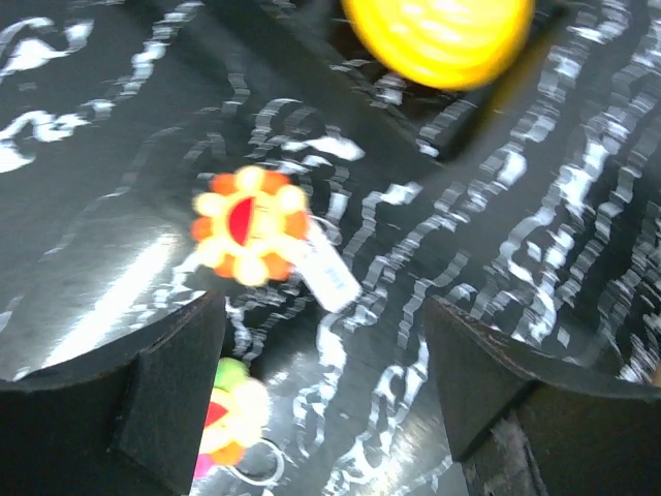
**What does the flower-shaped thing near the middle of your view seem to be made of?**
It looks like soft plush fabric.

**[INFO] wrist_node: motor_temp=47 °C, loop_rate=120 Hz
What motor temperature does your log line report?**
47 °C

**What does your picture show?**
It shows a slightly blurry view of colorful flower-shaped toys on a dark, white-veined surface, with a round yellow object at the top and two dark gripper fingers at the bottom.

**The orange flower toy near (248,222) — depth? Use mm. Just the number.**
229

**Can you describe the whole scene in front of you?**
I'm looking at a dark surface with white, marble-like streaks, and the dark fingers of my gripper show at the lower left and lower right. Near the middle is an orange and yellow flower-shaped toy with a red center and a white tag, and another colorful one is partly hidden behind the left finger. At the top is a dark, tray-like object with something round and yellow on it.

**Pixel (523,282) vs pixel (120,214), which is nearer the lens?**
pixel (120,214)

